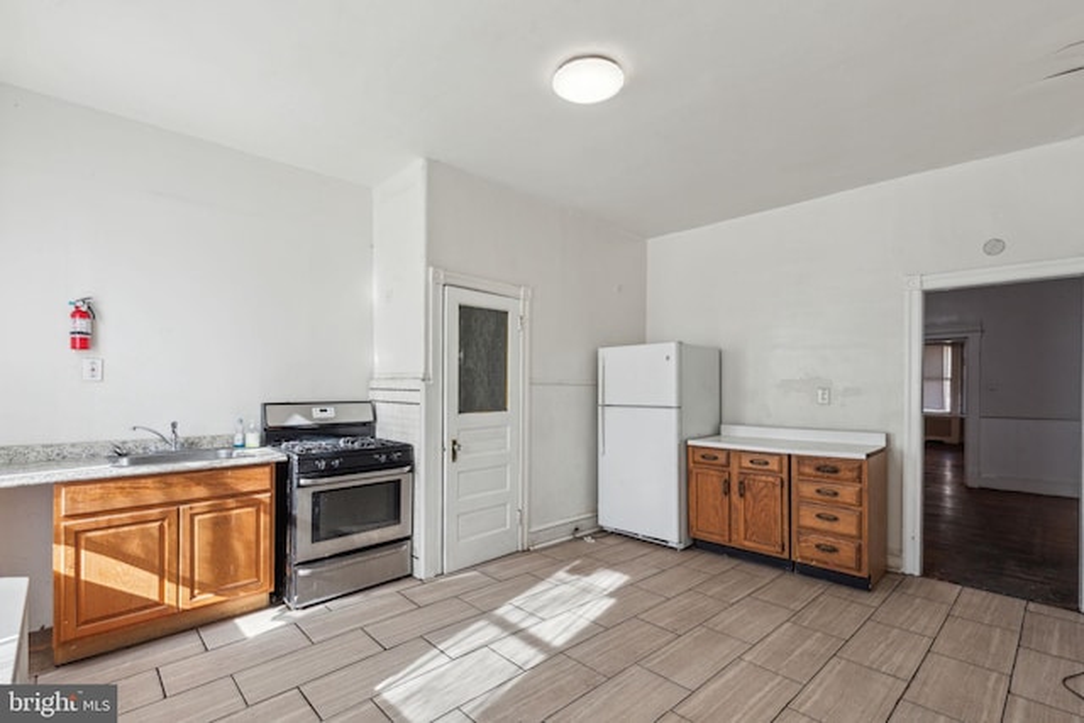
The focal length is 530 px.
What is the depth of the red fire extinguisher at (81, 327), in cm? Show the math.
Edge pixels: (82, 298), (82, 351)
True size ≈ 28.1 cm
Size in pixels = 351 - 298 = 53 px
Distance = focal length · true size / size in pixels = 530 · 28.1 / 53 = 281.0 cm
